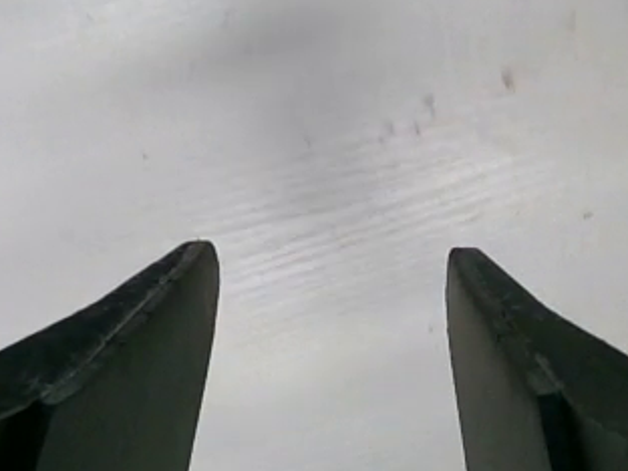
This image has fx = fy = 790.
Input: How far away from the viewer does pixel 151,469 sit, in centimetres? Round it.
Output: 11 centimetres or so.
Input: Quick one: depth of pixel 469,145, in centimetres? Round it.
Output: 29 centimetres.
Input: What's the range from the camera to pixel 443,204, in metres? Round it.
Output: I'd estimate 0.29 metres.
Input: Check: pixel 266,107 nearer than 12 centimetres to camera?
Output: no
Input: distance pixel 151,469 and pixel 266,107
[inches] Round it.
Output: About 7 inches.
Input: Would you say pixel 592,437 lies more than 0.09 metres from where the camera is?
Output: no
